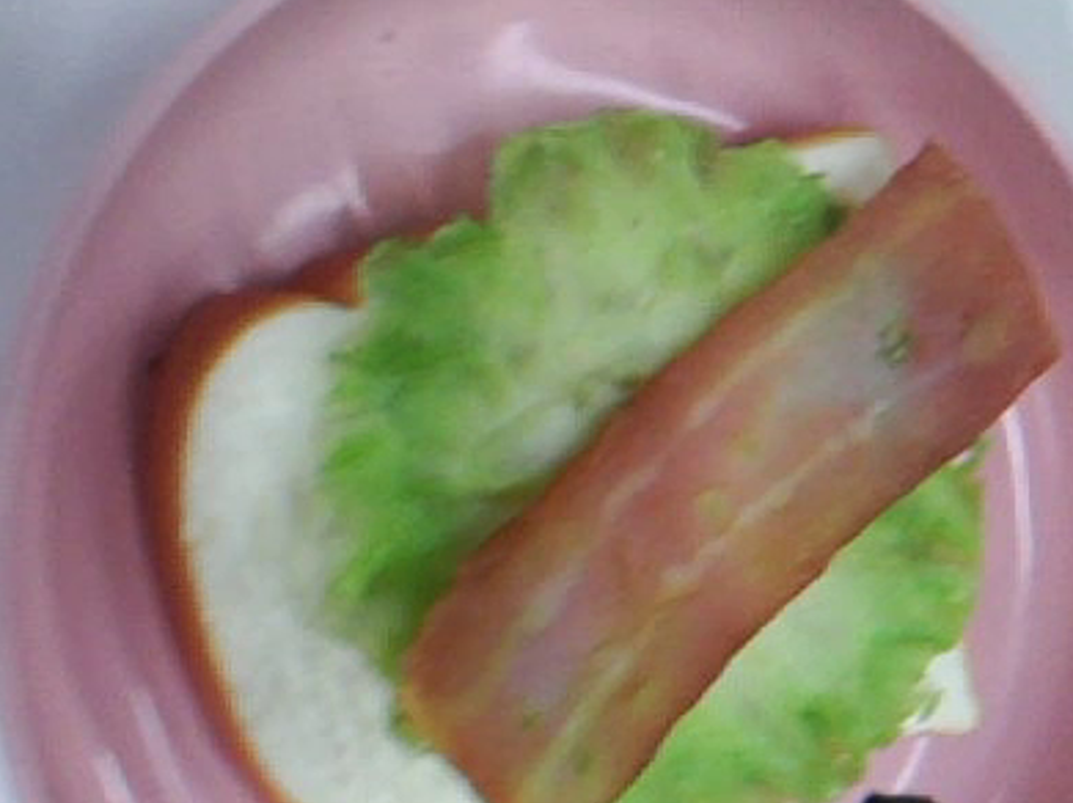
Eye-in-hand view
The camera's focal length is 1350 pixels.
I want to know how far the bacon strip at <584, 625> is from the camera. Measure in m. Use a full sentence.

From where the picture was taken, the bacon strip at <584, 625> is about 0.202 m away.

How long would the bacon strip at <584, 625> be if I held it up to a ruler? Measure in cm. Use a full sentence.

The actual length of the bacon strip at <584, 625> is close to 12.4 cm.

